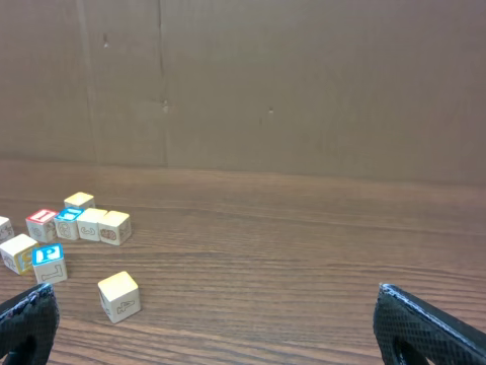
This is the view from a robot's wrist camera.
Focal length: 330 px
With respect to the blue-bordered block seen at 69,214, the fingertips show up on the right side of the frame.
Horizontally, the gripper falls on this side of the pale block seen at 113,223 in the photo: right
